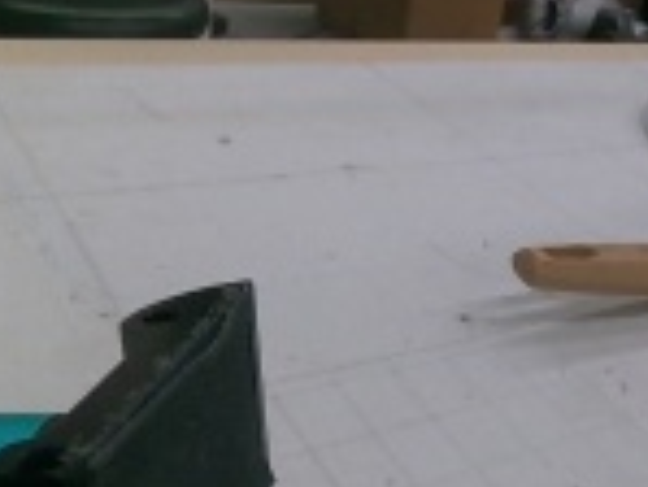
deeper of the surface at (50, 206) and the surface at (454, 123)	the surface at (454, 123)
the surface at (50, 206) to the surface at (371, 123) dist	16.7 cm
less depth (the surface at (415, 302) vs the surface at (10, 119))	the surface at (415, 302)
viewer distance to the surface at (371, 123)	46.8 cm
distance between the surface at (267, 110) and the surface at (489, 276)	16.1 cm
